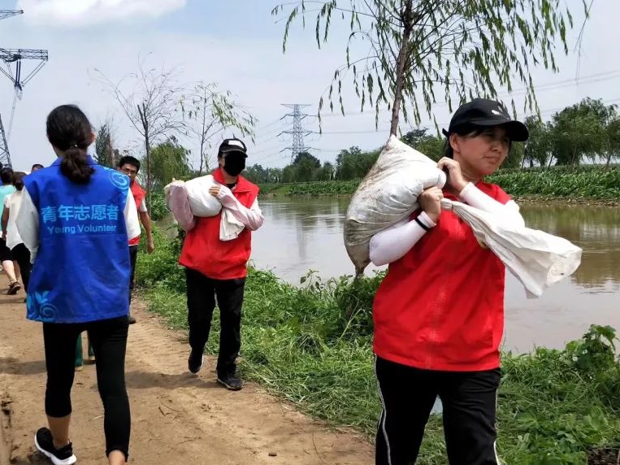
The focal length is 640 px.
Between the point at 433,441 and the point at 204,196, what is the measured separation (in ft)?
7.01

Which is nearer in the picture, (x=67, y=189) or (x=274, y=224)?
(x=67, y=189)

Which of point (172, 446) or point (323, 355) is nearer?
point (172, 446)

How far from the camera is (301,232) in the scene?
19654mm

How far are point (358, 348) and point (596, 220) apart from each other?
666 inches

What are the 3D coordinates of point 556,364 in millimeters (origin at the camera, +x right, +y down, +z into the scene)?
(1751, 939, 4566)

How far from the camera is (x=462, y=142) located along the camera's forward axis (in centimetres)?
212

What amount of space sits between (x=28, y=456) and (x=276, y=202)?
4436cm

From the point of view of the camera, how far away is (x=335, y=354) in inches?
199

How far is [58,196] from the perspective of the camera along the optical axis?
2.67 metres

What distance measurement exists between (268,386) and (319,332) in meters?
1.18

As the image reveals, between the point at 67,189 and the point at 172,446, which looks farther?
the point at 172,446

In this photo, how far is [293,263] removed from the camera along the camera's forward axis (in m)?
12.6

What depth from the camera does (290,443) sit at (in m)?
3.58

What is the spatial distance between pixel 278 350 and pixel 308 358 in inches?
10.8

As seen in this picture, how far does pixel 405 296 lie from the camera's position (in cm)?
209

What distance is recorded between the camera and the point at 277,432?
12.3 ft

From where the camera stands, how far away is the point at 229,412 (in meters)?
4.05

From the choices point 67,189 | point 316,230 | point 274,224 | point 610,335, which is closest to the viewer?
point 67,189

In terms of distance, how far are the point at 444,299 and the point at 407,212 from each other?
11.9 inches

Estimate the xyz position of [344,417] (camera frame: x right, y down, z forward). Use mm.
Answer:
(212, 1124, 3885)

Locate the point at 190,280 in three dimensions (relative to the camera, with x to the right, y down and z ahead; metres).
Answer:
(-0.85, 0.34, 4.53)

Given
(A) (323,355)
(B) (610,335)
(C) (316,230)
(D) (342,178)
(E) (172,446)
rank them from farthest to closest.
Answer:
(D) (342,178), (C) (316,230), (A) (323,355), (B) (610,335), (E) (172,446)
